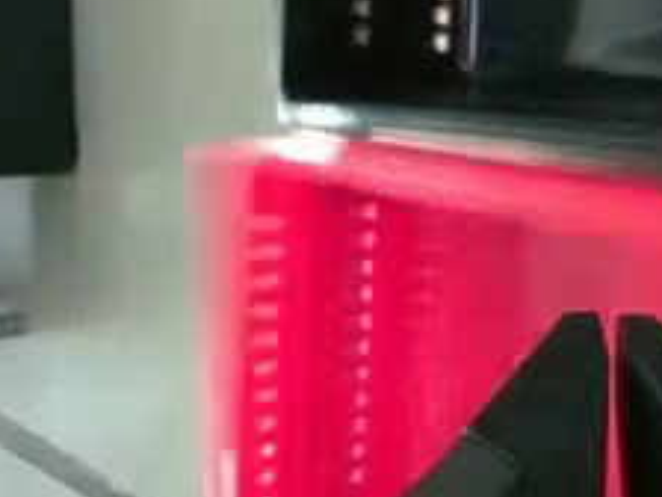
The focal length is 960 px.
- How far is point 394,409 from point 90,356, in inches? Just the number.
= 94.4
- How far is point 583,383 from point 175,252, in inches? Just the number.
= 86.8
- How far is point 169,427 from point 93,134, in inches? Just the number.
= 29.8
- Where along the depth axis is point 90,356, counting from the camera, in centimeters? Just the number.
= 259.0
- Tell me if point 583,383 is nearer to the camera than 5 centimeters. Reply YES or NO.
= NO
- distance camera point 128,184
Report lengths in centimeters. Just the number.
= 240.5
